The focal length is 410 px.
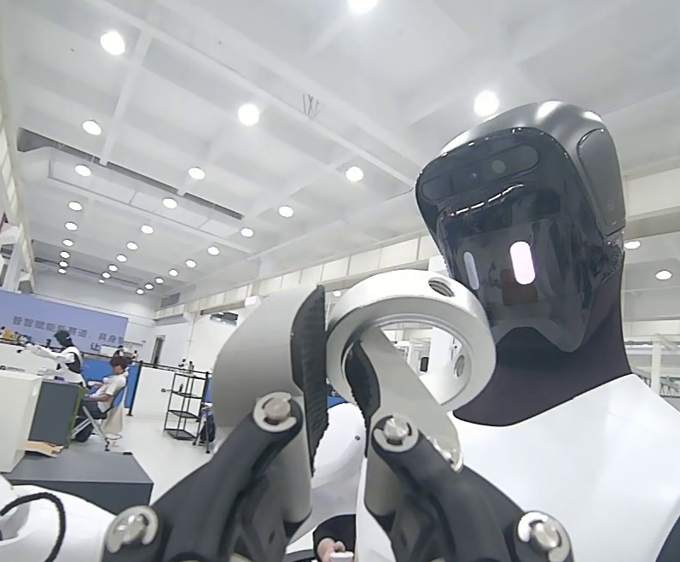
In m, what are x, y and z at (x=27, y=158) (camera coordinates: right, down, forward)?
(-4.947, -1.955, 6.426)

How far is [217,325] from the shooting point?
7.000 m

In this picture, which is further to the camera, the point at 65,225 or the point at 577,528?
the point at 65,225

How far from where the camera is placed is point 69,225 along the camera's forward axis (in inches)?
274.71

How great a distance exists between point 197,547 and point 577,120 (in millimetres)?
402

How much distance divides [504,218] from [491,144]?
0.063 metres

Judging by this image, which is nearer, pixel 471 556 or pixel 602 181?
pixel 471 556

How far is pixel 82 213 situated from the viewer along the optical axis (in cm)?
697.8

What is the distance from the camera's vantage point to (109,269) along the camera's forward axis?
7131 mm

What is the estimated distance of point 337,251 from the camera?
24.477 ft

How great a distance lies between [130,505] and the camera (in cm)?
101.7

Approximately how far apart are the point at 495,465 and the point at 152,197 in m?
7.466

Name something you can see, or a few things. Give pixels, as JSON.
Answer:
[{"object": "large polished metal ring", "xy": [403, 292]}]

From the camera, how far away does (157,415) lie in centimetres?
601.2

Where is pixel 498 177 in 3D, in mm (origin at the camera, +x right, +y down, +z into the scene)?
(133, -86, 351)

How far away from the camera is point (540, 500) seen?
0.262 metres

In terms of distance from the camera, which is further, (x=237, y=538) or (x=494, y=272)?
(x=494, y=272)

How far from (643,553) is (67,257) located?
8361 mm
